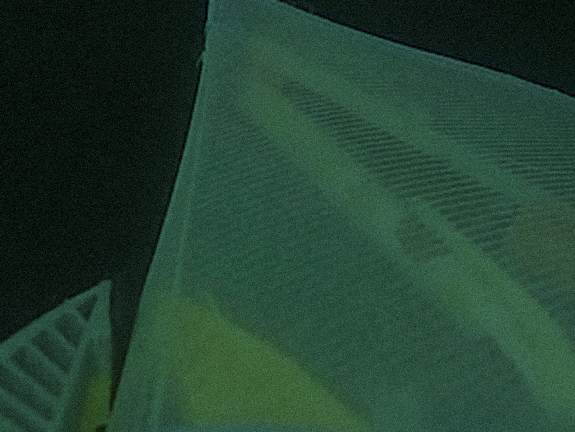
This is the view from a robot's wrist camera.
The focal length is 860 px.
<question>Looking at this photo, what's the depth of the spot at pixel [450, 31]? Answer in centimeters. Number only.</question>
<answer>30.9</answer>
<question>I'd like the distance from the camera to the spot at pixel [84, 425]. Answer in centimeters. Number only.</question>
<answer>11.5</answer>
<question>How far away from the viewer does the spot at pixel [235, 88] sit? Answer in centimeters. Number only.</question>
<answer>26.0</answer>
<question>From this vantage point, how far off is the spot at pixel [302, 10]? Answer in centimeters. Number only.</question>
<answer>29.6</answer>
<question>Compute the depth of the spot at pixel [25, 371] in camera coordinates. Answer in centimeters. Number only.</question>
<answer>11.4</answer>
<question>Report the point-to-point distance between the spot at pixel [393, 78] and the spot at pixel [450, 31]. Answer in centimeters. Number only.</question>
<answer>4.1</answer>
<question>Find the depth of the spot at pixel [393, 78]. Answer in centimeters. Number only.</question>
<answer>28.3</answer>
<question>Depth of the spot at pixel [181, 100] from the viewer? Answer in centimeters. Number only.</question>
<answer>28.7</answer>
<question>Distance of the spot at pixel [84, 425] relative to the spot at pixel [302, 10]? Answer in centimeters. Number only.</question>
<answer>20.8</answer>
